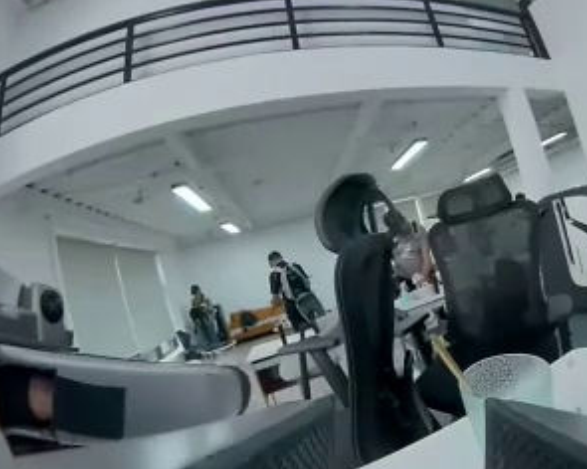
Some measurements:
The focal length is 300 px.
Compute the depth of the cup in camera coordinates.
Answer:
0.2m
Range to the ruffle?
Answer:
not visible
